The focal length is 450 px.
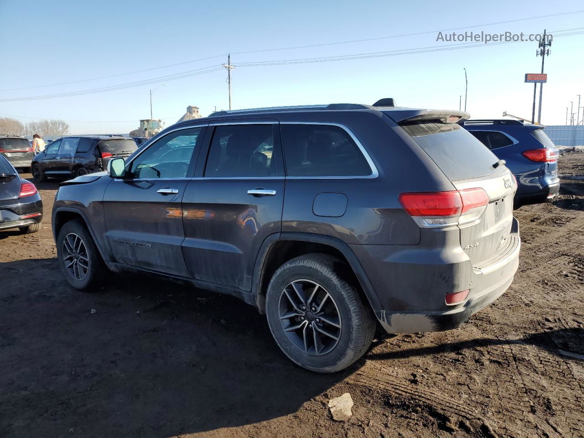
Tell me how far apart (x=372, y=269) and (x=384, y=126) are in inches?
38.7

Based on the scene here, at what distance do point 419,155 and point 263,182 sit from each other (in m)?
1.21

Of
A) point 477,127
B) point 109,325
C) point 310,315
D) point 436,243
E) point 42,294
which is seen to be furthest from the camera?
point 477,127

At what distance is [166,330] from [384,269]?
88.8 inches

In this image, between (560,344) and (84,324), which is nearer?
(560,344)

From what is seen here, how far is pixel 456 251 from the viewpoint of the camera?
9.16 feet

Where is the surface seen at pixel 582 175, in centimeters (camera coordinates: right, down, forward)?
(1022, -152, 1578)

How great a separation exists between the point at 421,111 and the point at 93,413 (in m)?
3.04

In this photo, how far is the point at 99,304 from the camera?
4797 millimetres

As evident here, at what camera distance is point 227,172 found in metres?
3.81

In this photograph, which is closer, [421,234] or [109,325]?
[421,234]

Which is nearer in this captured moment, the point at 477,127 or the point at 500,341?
the point at 500,341

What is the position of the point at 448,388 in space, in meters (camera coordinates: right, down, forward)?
(1.07, 1.15, 3.07)

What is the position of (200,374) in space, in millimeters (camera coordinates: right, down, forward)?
(-687, 1170, 3371)

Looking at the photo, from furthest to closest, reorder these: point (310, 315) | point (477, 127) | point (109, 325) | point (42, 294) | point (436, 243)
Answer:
point (477, 127), point (42, 294), point (109, 325), point (310, 315), point (436, 243)

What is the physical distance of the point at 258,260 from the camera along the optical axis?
11.5 feet

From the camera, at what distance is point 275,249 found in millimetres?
3482

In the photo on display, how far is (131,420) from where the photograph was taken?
9.36ft

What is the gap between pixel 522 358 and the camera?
3.39 m

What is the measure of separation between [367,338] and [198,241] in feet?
5.52

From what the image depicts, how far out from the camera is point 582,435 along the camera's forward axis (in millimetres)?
2541

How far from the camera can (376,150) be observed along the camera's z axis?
10.0ft

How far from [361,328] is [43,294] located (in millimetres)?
3841
